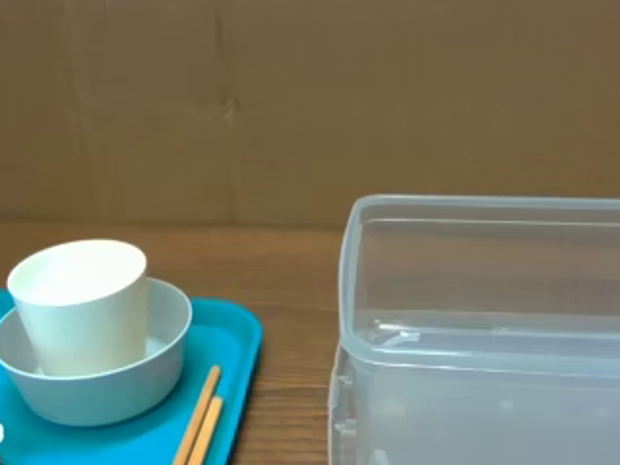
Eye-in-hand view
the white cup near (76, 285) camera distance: 35 cm
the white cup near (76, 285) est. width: 7 cm
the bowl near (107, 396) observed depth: 35 cm
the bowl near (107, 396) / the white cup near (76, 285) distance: 6 cm
